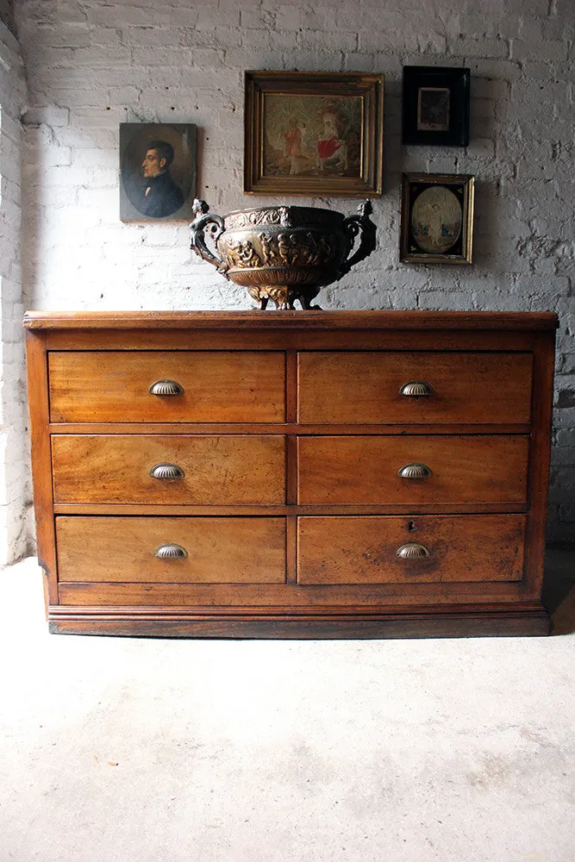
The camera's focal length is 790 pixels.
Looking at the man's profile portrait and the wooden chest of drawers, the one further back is the man's profile portrait.
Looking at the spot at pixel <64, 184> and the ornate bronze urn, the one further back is the spot at pixel <64, 184>.
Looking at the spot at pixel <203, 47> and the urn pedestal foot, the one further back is the spot at pixel <203, 47>.
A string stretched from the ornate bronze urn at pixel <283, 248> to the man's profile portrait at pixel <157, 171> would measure 0.8 m.
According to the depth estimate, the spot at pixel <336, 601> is 2.2 m from the camera.
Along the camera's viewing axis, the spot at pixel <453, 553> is 2.2 m out.
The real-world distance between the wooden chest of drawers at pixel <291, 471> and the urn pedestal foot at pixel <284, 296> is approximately 0.5 m.
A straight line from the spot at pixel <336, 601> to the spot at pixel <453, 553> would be 0.4 m long.
